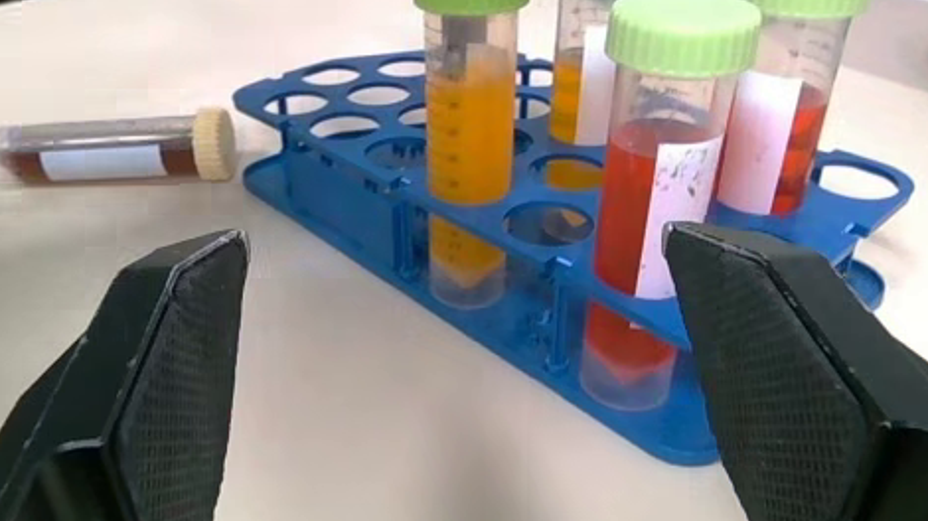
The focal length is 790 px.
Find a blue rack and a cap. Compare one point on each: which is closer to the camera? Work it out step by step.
Blue rack: pixel (346, 176), depth ~ 29.1 cm
Cap: pixel (684, 34), depth ~ 17.1 cm
Compare the depths: 17.1 < 29.1
Closer to the camera: cap
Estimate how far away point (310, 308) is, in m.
0.27
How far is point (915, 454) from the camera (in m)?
0.06
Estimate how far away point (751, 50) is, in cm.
17.4
